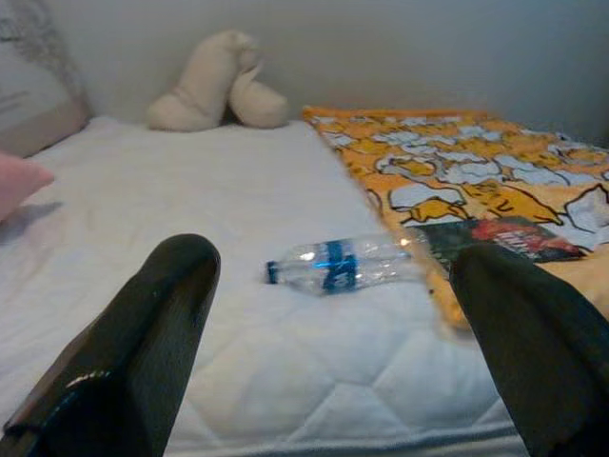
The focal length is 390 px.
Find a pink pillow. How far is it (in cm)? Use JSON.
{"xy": [24, 178], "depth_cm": 57.9}
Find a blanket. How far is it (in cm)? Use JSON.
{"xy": [428, 167], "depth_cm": 86.9}
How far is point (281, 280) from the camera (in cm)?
48.3
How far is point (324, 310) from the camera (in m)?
0.442
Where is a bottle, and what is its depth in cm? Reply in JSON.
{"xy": [341, 266], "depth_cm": 46.6}
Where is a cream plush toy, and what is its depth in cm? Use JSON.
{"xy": [225, 64], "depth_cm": 117.3}
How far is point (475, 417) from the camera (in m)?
0.377
